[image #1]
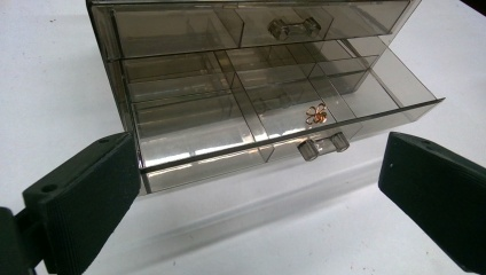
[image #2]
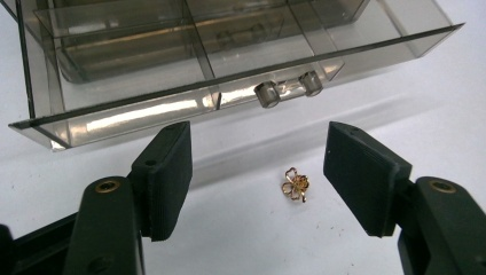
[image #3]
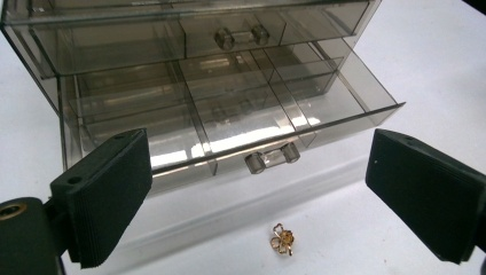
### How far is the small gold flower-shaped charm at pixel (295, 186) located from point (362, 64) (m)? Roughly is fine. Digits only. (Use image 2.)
0.08

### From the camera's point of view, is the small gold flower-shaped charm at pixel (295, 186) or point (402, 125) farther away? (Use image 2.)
point (402, 125)

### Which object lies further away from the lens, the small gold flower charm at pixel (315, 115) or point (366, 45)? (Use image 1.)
point (366, 45)

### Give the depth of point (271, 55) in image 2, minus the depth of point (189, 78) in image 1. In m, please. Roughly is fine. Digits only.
-0.03

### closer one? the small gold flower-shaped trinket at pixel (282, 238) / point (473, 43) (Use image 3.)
small gold flower-shaped trinket at pixel (282, 238)

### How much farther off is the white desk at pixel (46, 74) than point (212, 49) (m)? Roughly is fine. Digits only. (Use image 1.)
0.06

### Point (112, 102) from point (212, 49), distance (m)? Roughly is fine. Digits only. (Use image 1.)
0.11

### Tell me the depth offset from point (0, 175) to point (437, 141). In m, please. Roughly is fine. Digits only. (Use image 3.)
0.09

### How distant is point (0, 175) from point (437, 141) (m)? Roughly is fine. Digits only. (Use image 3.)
0.38

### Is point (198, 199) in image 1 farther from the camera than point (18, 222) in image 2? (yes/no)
yes

